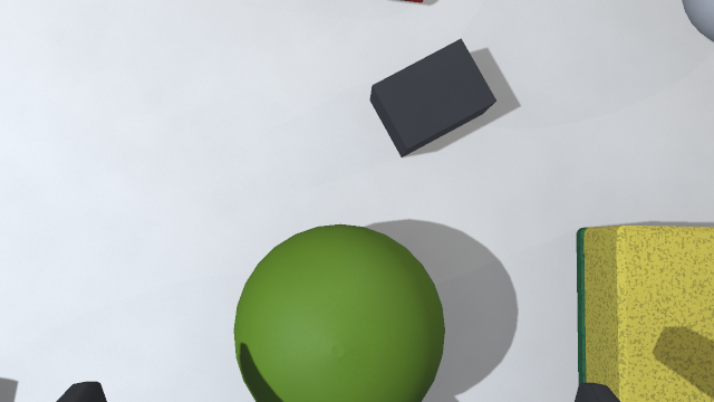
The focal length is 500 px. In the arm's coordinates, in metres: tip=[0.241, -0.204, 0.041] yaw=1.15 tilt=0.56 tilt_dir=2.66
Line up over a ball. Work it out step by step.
Ball: pixel (339, 321)
Where the gripper would land: (339, 369)
Gap right in the image ≈ 0.001 m
Gap up in the image ≈ 0.013 m
Image right, in the arm's axes = (cos(yaw), sin(yaw)) = (cos(1.15), sin(1.15)) = (0.408, 0.913)
Image up, in the arm's axes = (-sin(yaw), cos(yaw)) = (-0.913, 0.408)
Move = gap right × image right + gap up × image up = 0.001 × (0.408, 0.913) + 0.013 × (-0.913, 0.408) = (-0.011, 0.006) m
Goal = tip + move = (0.241, -0.204) + (-0.011, 0.006) = (0.230, -0.198) m
Distance to move = √((-0.011)² + 0.006²) = 0.013 m
Lined up before the move (within 0.02 m)? 0.013 < 0.02, so yes
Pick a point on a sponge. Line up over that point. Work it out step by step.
Sponge: pixel (647, 312)
Where the gripper would land: (339, 369)
Gap right in the image ≈ 0.107 m
Gap up in the image ≈ 0.010 m
Image right, in the arm's axes = (cos(yaw), sin(yaw)) = (cos(1.15), sin(1.15)) = (0.408, 0.913)
Image up, in the arm's axes = (-sin(yaw), cos(yaw)) = (-0.913, 0.408)
Move = gap right × image right + gap up × image up = 0.107 × (0.408, 0.913) + 0.010 × (-0.913, 0.408) = (0.035, 0.102) m
Goal = tip + move = (0.241, -0.204) + (0.035, 0.102) = (0.276, -0.102) m
Distance to move = √(0.035² + 0.102²) = 0.108 m
Lined up before the move (within 0.02 m)? 0.108 ≥ 0.02, so no
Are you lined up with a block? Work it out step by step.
Block: pixel (431, 97)
Where the gripper would land: (339, 369)
Gap right in the image ≈ 0.035 m
Gap up in the image ≈ 0.090 m
Image right, in the arm's axes = (cos(yaw), sin(yaw)) = (cos(1.15), sin(1.15)) = (0.408, 0.913)
Image up, in the arm's axes = (-sin(yaw), cos(yaw)) = (-0.913, 0.408)
Move = gap right × image right + gap up × image up = 0.035 × (0.408, 0.913) + 0.090 × (-0.913, 0.408) = (-0.068, 0.069) m
Goal = tip + move = (0.241, -0.204) + (-0.068, 0.069) = (0.173, -0.135) m
Distance to move = √((-0.068)² + 0.069²) = 0.097 m
Lined up (within 0.02 m)? 0.097 ≥ 0.02, so no
